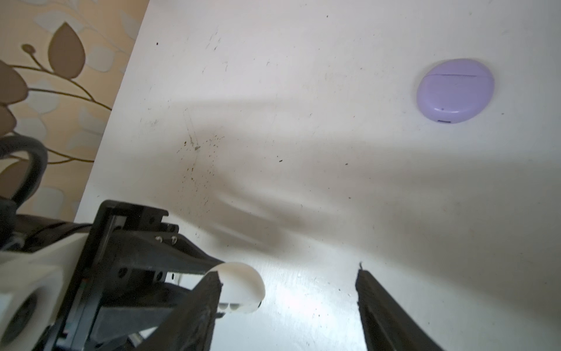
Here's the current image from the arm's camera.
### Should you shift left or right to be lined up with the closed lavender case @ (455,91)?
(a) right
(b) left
a

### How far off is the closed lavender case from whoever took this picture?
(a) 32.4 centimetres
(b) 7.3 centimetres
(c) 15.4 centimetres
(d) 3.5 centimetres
c

